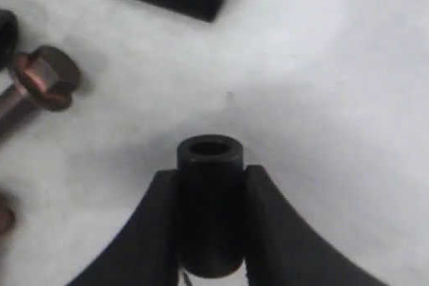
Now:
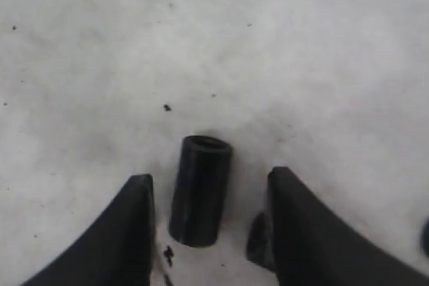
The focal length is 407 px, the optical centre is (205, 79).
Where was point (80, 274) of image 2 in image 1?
on the gripper
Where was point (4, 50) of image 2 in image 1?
out of view
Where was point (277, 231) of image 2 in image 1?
on the gripper
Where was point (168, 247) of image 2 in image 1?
out of view
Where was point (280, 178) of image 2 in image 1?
on the gripper
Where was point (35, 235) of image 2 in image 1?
out of view
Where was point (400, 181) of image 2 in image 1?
out of view
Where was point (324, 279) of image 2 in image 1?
on the gripper
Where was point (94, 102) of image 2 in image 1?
out of view
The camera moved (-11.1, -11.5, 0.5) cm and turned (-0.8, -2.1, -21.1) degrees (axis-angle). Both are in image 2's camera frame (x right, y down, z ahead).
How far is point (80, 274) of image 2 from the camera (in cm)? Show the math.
Same point in image 1: it moves with the camera, so can't triangulate
Depth by eye ≈ 6.8 cm
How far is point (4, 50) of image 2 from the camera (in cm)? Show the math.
Same point in image 1: out of view, so can't triangulate
Depth by eye ≈ 15.2 cm
